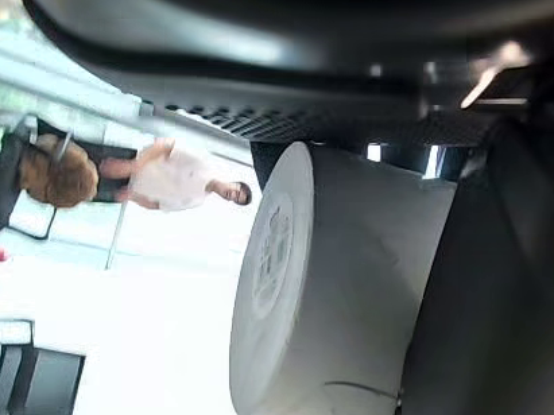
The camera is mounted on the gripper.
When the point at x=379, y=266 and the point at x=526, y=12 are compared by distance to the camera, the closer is the point at x=526, y=12.
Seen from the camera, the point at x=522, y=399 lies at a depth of 5 cm.
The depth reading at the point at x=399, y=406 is 7 cm.
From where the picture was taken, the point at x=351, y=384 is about 8 cm away.
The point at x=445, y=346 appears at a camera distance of 6 cm.
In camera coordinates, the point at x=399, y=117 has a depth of 6 cm.
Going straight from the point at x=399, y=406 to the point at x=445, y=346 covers 2 cm.
